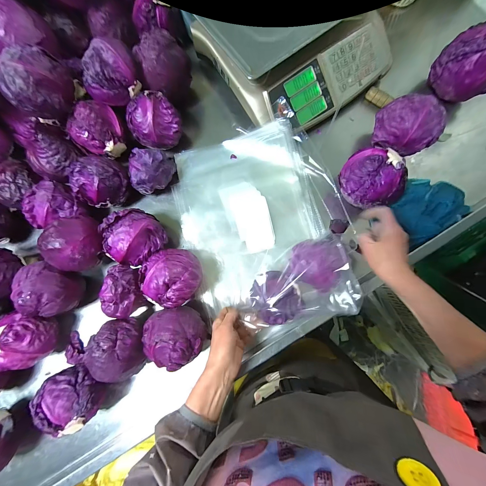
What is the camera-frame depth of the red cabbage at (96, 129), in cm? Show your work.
Opposite edges: (65, 129), (124, 129)
Real size across the view ≈ 12.2 cm
Apparent size = 124 − 65 = 59 px
Focal length ≈ 210 px
Distance = focal length × real size ÷ apparent size = 210 × 12.2 ÷ 59 = 43.4 cm
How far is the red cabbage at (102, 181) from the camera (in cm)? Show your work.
Opposite edges: (68, 183), (130, 183)
Real size across the view ≈ 12.5 cm
Apparent size = 130 − 68 = 62 px
Distance = focal length × real size ÷ apparent size = 210 × 12.5 ÷ 62 = 42.3 cm
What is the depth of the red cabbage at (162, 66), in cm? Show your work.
Opposite edges: (151, 30), (181, 103)
Real size across the view ≈ 16.9 cm
Apparent size = √((181 − 151)² + (103 − 30)²) = 79 px
Distance = focal length × real size ÷ apparent size = 210 × 16.9 ÷ 79 = 44.9 cm
